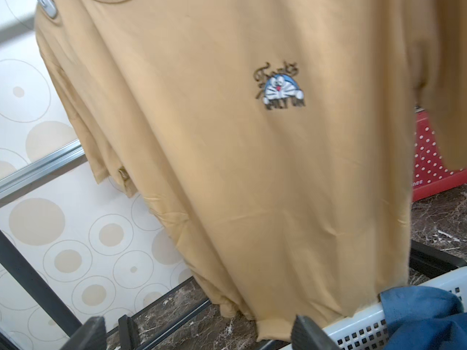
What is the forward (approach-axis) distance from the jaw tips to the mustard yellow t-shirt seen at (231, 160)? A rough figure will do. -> 23 centimeters.
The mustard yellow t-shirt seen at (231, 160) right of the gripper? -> Yes.
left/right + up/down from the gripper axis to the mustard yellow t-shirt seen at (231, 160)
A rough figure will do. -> Right by 4 centimeters / down by 2 centimeters.
